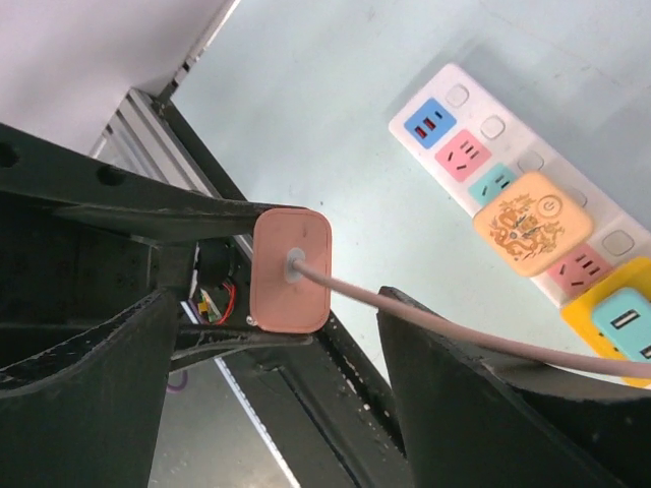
Q1. Suppose someone pokes the white power strip so it slides left in the picture; does it go toward the centre or away from the centre of the frame?
A1. toward the centre

Q2. Holding the gripper still, which way must the blue USB block located at (431,121) be shifted, right or left as the camera sees it, to end up at the gripper?
A2. left

Q3. If every pixel's x were replaced by width minus x, which side would the blue USB block located at (431,121) land on, left or right?
A3. left

Q4. Once the photo is flipped left to right, which side of the frame holds the white power strip, left or right?
A4. left

